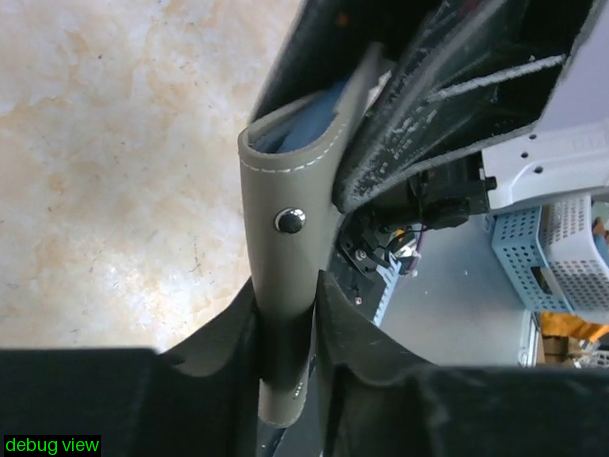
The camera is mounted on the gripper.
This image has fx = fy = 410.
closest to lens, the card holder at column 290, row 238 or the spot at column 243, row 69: The card holder at column 290, row 238
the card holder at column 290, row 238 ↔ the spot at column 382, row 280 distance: 44.3 cm
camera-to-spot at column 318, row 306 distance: 11.0 cm
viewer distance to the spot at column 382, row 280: 51.8 cm
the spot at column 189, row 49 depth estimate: 37.7 cm
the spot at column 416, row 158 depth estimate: 12.3 cm
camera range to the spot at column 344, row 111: 9.9 cm
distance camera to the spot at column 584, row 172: 38.1 cm
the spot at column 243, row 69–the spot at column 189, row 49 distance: 6.2 cm
